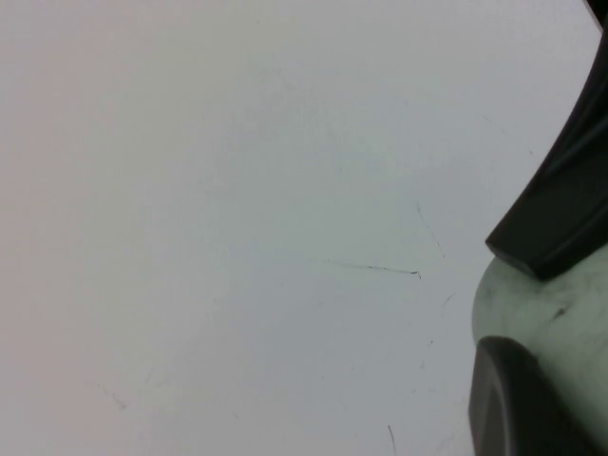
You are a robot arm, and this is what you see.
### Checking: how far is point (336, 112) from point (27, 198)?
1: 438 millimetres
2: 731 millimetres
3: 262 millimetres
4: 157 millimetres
3

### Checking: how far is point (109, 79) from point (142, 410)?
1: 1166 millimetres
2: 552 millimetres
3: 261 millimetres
3

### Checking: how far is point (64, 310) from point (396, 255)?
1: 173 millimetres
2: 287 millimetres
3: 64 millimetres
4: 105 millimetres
2

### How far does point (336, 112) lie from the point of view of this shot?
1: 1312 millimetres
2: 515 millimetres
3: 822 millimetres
2

